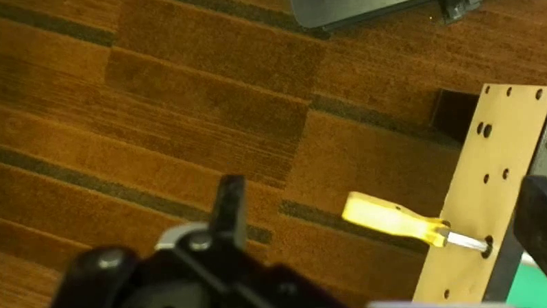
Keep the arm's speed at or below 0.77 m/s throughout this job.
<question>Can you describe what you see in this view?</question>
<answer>I'm looking down at a brown carpet with darker stripes, with my black gripper at the lower edge. On the right, a tool with a yellow handle and a metal shaft sits in a hole in a light tan board that has many holes. Part of a grey object shows at the top edge, and there is a patch of green at the lower right.</answer>
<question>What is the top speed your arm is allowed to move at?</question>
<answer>My arm may move at up to 0.77 m/s.</answer>
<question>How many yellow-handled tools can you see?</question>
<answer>One</answer>
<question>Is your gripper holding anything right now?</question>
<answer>No, nothing visible</answer>
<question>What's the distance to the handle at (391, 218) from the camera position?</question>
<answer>About 0.59 meters</answer>
